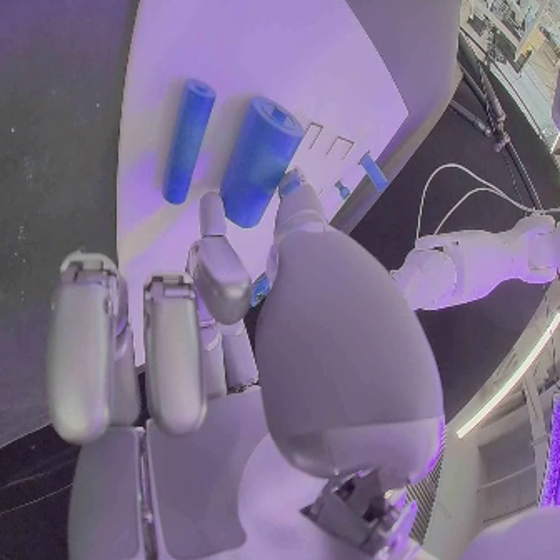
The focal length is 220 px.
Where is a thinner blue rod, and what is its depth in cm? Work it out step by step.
Pixel: (189, 139)
Endpoints: (171, 203), (201, 84)
Apparent size = √((201 - 171)² + (203 - 84)²) = 123 px
Actual size ≈ 4.9 cm
Distance from the camera = focal length · actual size / apparent size = 220 · 4.9 / 123 = 8.8 cm
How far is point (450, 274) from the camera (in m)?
0.32
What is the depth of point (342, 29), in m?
0.11
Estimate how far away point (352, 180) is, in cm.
32.0
